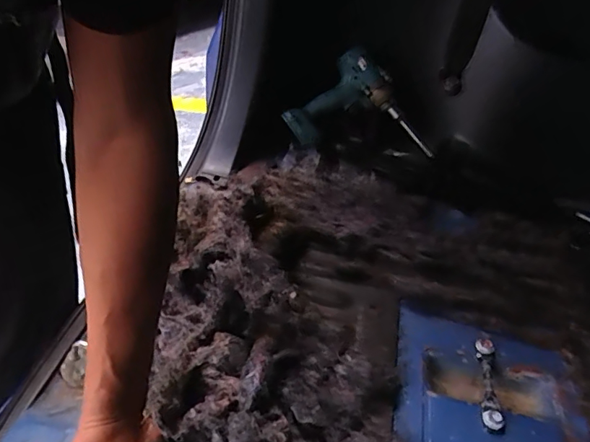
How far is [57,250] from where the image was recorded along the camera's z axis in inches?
24.34

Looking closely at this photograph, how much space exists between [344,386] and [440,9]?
23.34 inches

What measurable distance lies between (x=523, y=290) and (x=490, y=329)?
92mm

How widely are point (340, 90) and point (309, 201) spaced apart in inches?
9.31

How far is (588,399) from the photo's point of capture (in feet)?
1.827

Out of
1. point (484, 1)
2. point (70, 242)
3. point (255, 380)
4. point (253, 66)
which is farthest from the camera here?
point (253, 66)

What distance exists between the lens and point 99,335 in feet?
1.378

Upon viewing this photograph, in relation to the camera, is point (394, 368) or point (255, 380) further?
point (394, 368)

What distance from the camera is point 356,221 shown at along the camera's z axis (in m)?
0.799

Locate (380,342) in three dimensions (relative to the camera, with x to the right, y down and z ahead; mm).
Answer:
(105, 149, 608)

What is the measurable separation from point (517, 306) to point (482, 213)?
19.5 cm

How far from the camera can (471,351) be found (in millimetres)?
613

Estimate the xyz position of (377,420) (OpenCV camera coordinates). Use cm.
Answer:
(8.6, 21.0, 52.1)

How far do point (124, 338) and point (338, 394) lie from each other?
24.3 cm

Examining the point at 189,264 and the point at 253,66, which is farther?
the point at 253,66

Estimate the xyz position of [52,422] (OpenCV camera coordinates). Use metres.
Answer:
(-0.242, 0.202, 0.496)

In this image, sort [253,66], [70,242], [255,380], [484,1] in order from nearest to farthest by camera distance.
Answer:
[255,380]
[70,242]
[484,1]
[253,66]

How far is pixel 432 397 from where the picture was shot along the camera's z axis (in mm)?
560

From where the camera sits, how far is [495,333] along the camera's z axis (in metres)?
0.632

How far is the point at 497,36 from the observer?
874 millimetres

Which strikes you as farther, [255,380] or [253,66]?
[253,66]

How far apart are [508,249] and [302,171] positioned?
363 mm

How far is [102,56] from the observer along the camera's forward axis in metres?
0.305
